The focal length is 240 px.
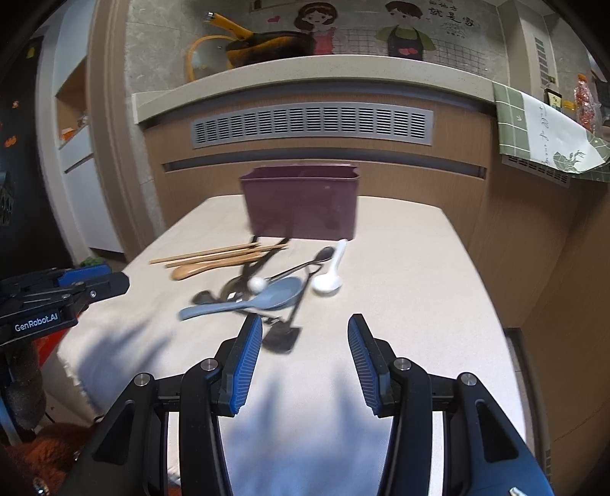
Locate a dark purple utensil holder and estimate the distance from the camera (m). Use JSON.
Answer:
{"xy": [301, 202], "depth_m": 0.342}

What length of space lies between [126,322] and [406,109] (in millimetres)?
607

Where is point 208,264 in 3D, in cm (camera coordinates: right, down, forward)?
(-14.1, 0.8, 32.7)

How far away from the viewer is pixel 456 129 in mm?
365

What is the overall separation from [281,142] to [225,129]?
14.9 centimetres

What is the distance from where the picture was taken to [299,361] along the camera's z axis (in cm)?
20.0

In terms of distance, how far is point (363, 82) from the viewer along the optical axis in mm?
370

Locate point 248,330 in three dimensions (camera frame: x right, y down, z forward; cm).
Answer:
(-2.5, 3.2, 10.1)

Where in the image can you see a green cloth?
(545, 134)

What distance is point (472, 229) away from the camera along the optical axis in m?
0.471

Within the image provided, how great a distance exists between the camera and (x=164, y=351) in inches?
8.13

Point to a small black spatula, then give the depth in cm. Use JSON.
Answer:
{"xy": [282, 338], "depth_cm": 22.3}

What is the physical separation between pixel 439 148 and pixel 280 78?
36.4 centimetres

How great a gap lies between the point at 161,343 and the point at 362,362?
22.8cm

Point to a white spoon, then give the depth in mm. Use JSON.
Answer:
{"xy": [330, 277], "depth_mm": 292}

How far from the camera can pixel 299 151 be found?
0.494 m

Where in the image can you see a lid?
[206, 58]

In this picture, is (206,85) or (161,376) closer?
(161,376)

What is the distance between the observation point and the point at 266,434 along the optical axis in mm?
143

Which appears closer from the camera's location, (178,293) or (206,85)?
(178,293)

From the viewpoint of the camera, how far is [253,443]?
0.136 meters

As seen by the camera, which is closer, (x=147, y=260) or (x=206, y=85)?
(x=147, y=260)

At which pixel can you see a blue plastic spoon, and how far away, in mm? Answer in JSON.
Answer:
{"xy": [252, 303], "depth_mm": 262}
